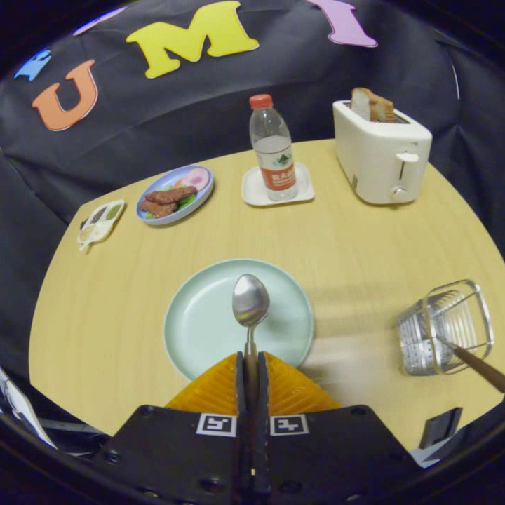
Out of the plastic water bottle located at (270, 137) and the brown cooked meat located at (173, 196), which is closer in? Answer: the plastic water bottle
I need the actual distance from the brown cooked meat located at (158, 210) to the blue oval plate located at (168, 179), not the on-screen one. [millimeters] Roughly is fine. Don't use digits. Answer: one hundred fifty millimetres
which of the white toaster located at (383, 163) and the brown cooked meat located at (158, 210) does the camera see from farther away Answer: the brown cooked meat
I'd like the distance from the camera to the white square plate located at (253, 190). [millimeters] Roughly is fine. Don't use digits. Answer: four hundred fifty-eight millimetres
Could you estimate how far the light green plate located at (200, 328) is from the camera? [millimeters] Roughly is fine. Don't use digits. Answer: three hundred millimetres
